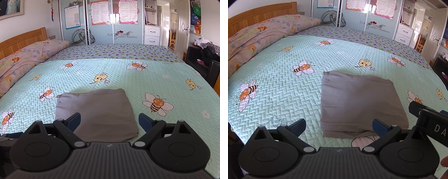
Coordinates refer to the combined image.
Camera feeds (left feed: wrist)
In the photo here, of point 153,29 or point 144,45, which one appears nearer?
point 144,45

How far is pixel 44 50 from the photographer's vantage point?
1082 mm

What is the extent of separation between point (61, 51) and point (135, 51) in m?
1.106

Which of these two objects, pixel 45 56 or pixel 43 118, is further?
pixel 45 56

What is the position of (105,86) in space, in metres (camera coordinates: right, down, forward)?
(-0.026, -0.016, 0.531)

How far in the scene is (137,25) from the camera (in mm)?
1960

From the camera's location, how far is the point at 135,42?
220.1cm

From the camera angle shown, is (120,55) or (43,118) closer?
(43,118)

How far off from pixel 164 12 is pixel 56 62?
4.839 m

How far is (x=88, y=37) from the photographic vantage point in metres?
2.302

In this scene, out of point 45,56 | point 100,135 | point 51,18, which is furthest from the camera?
point 51,18

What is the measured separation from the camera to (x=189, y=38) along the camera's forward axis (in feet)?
5.400

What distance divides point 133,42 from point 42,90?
2.242 m

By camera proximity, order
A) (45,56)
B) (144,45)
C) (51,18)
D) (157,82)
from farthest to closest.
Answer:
(51,18), (144,45), (45,56), (157,82)

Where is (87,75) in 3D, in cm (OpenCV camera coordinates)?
(-15.0, -9.3, 64.6)

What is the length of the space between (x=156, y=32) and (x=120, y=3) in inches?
43.13

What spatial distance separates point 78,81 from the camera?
0.596 meters

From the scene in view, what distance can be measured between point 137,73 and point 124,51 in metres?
0.594

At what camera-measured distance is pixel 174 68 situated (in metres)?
0.675

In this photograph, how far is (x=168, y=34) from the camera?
11.862 feet

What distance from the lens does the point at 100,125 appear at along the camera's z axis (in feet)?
1.027

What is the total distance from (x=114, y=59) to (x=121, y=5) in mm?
1870

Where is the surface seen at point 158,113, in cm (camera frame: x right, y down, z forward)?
(18.9, 9.0, 36.1)
